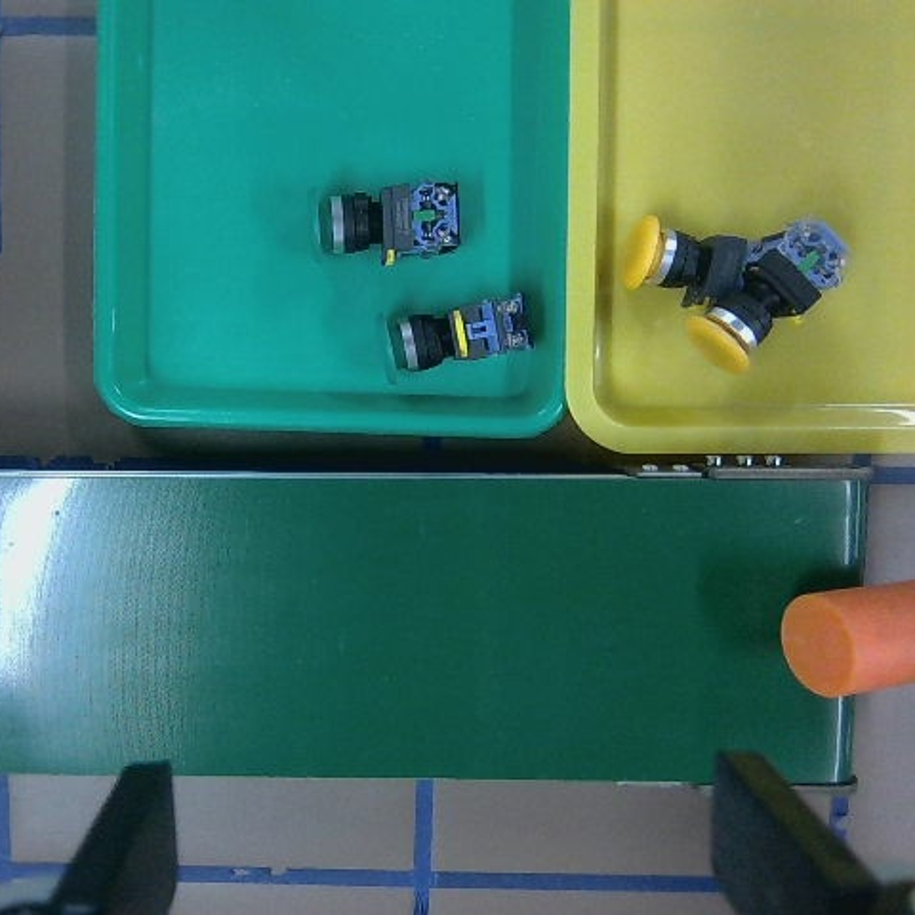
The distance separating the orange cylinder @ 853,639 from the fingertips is 12.5 in.
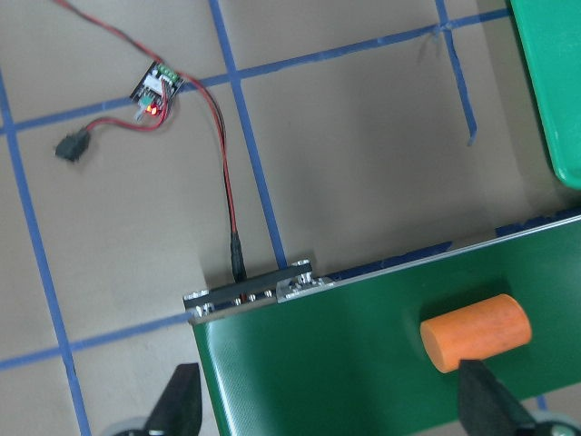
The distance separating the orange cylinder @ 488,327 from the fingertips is 10.2 in.
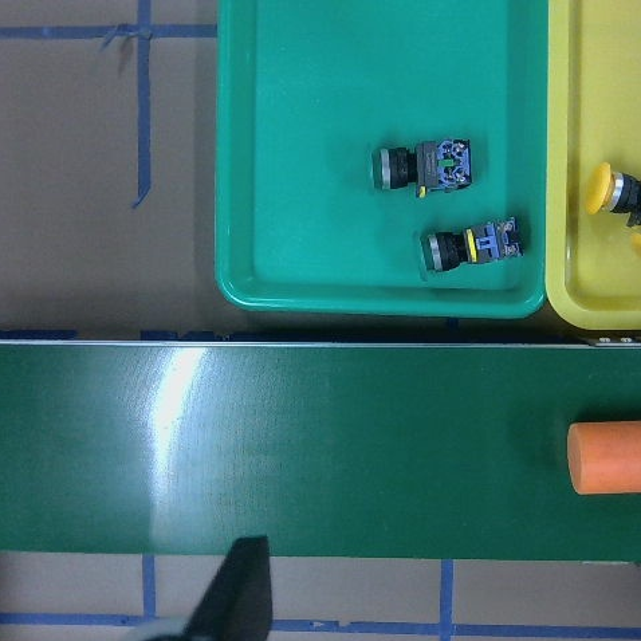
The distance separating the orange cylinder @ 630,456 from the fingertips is 11.0 in.
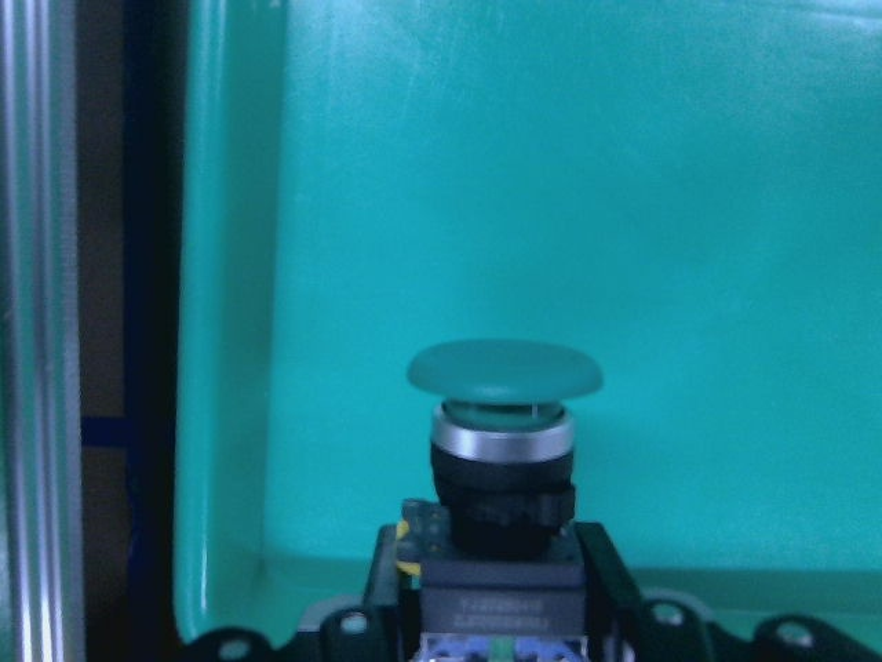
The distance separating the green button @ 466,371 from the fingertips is 2.1 in.
